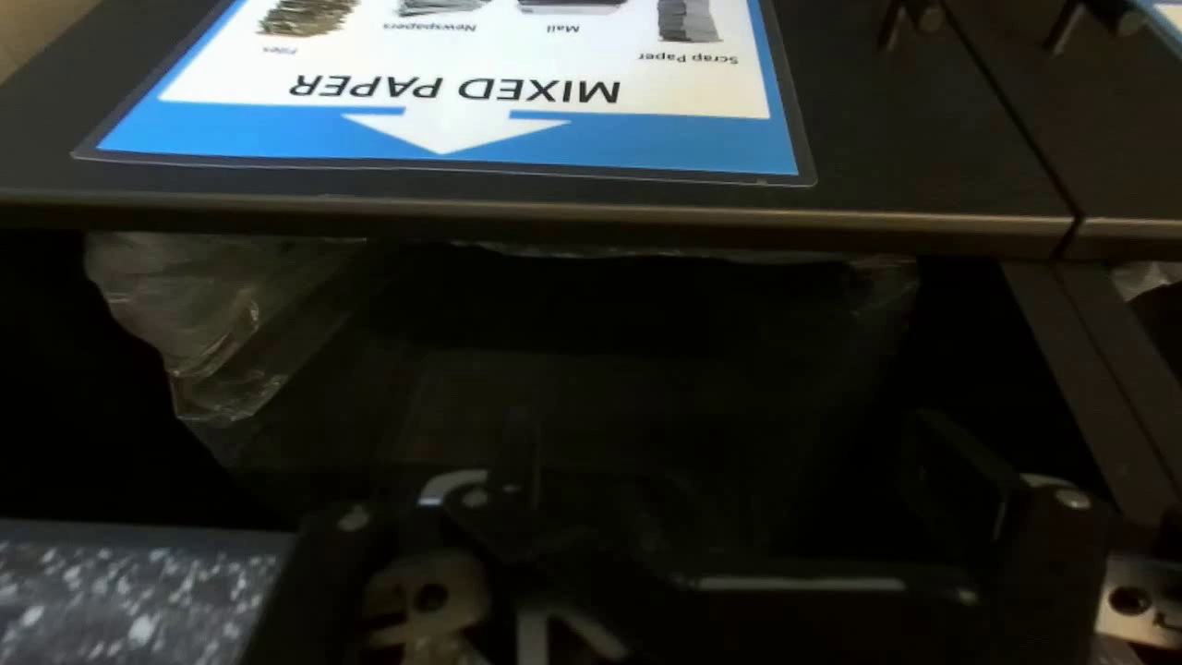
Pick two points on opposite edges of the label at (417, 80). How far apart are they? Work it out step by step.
Actual size ≈ 28.0 cm
Edges: (160, 72), (792, 93)
Size in the image = sqrt((792 - 160)^2 + (93 - 72)^2) = 632 px
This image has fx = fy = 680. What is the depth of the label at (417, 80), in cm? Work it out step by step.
Distance = focal length * actual size / size in the image = 680 * 28.0 / 632 = 30.1 cm
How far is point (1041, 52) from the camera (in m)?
0.319
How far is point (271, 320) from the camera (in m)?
0.395
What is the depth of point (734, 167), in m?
0.260
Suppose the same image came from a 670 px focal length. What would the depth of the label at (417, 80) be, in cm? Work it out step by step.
Distance = focal length * actual size / size in the image = 670 * 28.0 / 632 = 29.7 cm
